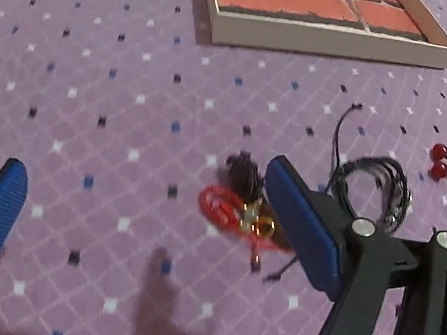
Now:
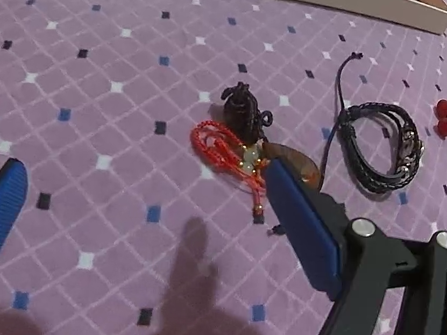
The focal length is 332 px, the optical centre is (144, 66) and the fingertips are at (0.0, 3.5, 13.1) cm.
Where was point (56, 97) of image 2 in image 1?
[81, 165]
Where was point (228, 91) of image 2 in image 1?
[232, 159]
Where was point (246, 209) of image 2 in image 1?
[245, 260]
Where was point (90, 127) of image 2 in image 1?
[111, 192]
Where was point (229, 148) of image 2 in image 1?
[232, 209]
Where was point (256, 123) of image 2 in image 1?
[256, 187]
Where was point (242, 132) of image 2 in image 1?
[244, 192]
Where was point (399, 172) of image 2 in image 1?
[387, 222]
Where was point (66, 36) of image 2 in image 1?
[86, 104]
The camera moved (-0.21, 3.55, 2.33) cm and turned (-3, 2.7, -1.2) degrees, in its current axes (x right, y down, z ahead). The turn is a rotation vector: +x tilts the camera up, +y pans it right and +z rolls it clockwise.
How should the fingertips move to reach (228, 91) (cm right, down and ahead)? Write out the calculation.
Same point in image 1: (232, 159)
Lens distortion: too large to triangulate
Estimated depth ≈ 18.2 cm
Right of the camera ≈ 4.8 cm
Down from the camera ≈ 1.4 cm
From the fingertips = (right, down, depth) - fingertips = (4.8, 1.4, 18.2) - (0.0, 3.5, 13.1) = (4.8, -2.1, 5.1) cm
Is that point where the fingertips would close? no
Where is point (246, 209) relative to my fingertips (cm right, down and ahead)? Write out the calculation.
Same point in image 1: (245, 260)
Lens distortion: too large to triangulate
Estimated depth ≈ 15.1 cm
Right of the camera ≈ 5.1 cm
Down from the camera ≈ 7.2 cm
From the fingertips = (right, down, depth) - fingertips = (5.1, 7.2, 15.1) - (0.0, 3.5, 13.1) = (5.1, 3.7, 2.0) cm
Is that point where the fingertips would close? no
